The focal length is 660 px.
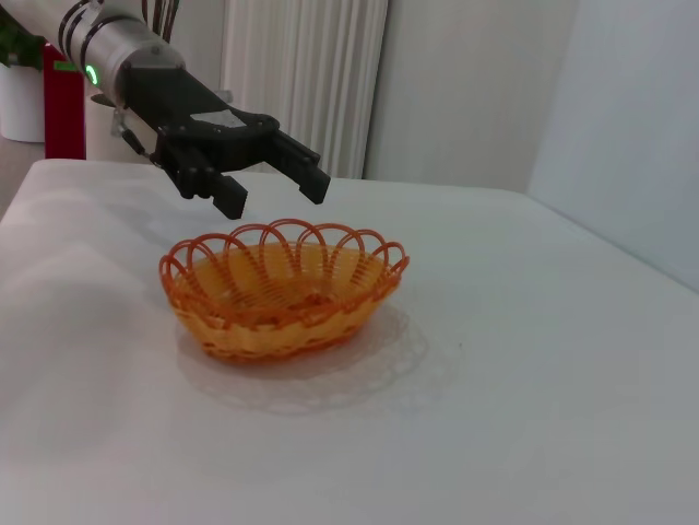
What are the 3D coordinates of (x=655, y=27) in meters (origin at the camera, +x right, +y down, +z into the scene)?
(0.300, -0.236, 0.668)

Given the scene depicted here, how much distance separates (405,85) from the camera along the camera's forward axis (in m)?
1.684

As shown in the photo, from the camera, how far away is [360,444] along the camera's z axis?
32.5cm

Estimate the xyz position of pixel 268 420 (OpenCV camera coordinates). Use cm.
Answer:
(-4.4, 7.9, 33.2)

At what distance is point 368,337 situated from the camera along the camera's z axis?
16.99 inches

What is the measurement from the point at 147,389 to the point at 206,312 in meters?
0.049

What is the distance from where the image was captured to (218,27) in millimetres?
1794

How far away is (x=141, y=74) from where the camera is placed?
452 mm

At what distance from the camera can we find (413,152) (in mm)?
1630

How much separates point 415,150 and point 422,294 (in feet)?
3.769

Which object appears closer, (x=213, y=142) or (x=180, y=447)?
(x=180, y=447)

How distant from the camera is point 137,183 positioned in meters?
0.672

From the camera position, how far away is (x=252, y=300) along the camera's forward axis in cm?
45.2

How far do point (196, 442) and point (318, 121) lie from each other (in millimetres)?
1629

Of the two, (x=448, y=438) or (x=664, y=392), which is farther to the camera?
(x=664, y=392)

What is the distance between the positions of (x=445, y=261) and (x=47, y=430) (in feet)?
1.202

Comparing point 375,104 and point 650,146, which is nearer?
point 650,146

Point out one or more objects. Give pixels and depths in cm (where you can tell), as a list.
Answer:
- orange wire basket (284, 295)
- pale curtain (300, 66): 179.7 cm
- red post (63, 104): 294.9 cm
